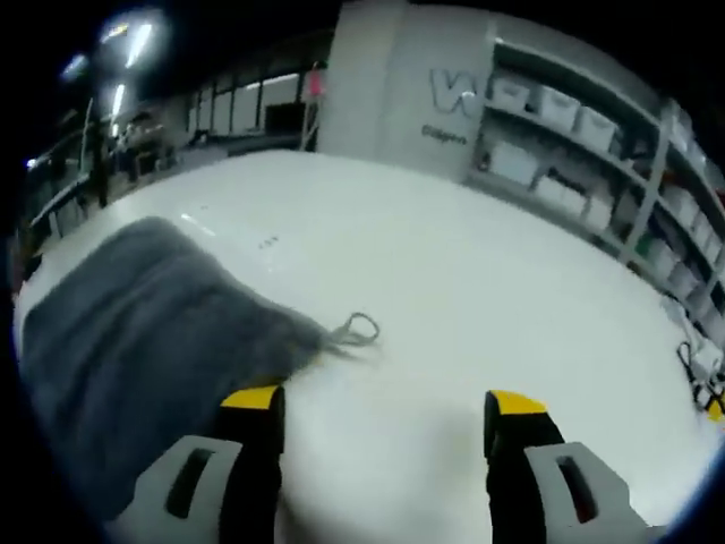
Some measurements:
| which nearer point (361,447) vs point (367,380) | point (361,447) |
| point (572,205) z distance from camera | 1574 mm |
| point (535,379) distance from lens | 146 mm |
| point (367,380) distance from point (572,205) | 2431 mm |
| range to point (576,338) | 185 mm |
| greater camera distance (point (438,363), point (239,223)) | point (239,223) |
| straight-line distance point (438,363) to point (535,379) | 84 mm |
